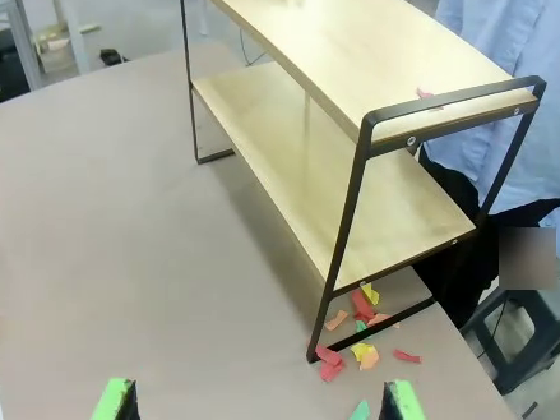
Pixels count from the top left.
Distance of pixel x=58, y=206 from the lens, in centimeters? 70.4 cm.
From pixel x=494, y=407, how far is the scraps seen at x=360, y=349, in centimeters? Don't guess: give 'absent' if it isn't shown. 20.1 cm.
